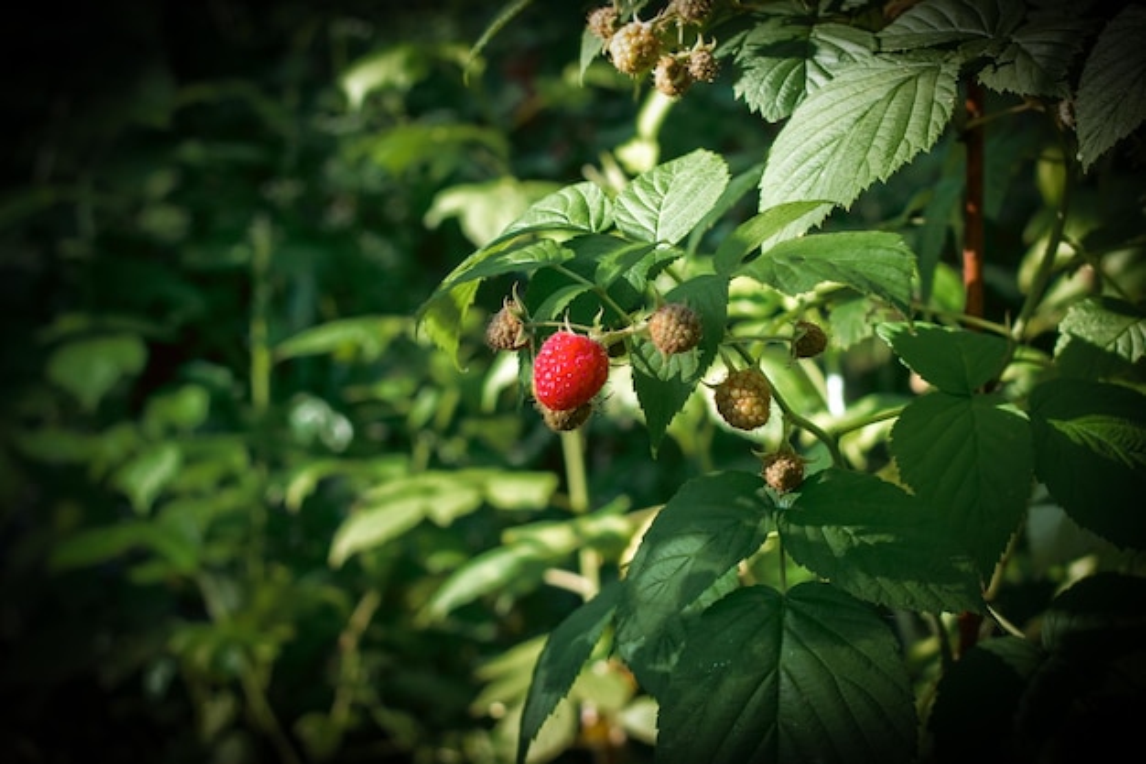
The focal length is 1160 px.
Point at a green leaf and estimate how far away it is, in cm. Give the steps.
Location: (689, 554)
Edge pixels: (617, 645), (749, 475)
Apparent size = √((749 - 617)² + (645 - 475)²) = 215 px
Real size ≈ 5.2 cm
Distance = focal length · real size / apparent size = 1160 · 5.2 / 215 = 28.1 cm
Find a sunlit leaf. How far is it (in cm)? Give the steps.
Location: (877, 543)
Edge pixels: (795, 501), (980, 598)
Apparent size = √((980 - 795)² + (598 - 501)²) = 209 px
Real size ≈ 4.9 cm
Distance = focal length · real size / apparent size = 1160 · 4.9 / 209 = 27.2 cm
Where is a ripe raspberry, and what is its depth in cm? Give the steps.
Location: (568, 371)
Edge pixels: (540, 402), (595, 341)
Apparent size = √((595 - 540)² + (402 - 341)²) = 82 px
Real size ≈ 2.0 cm
Distance = focal length · real size / apparent size = 1160 · 2.0 / 82 = 28.3 cm
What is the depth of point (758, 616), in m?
0.283
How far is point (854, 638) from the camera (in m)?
0.276
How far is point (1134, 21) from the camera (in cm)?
27.4
